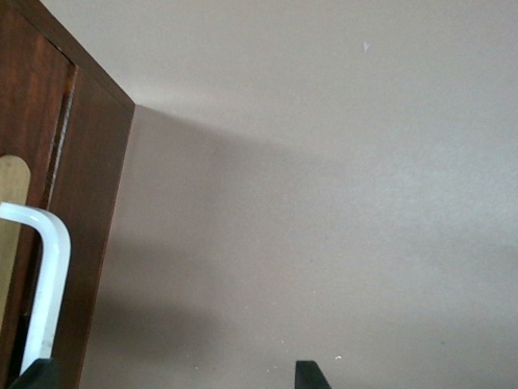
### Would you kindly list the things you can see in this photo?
I can see a dark reddish-brown wooden piece of furniture, a white curved handle, a tan piece with a rounded end, a plain pale greyish surface, and dark gripper tips at the bottom edge.

### vertical offset, wrist-cam image, gripper line to the handle at [50, 276]
Give it in cm.
4.1 centimetres up

### Horizontally speaking, is the handle at [50, 276] right of the tool tip? Yes or no?
no

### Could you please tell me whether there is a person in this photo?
No, there is no person in view.

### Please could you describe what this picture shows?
The picture shows a mostly bare, pale greyish surface with soft shadows, beside dark brown wooden furniture with a white curved handle in front of it on the left.

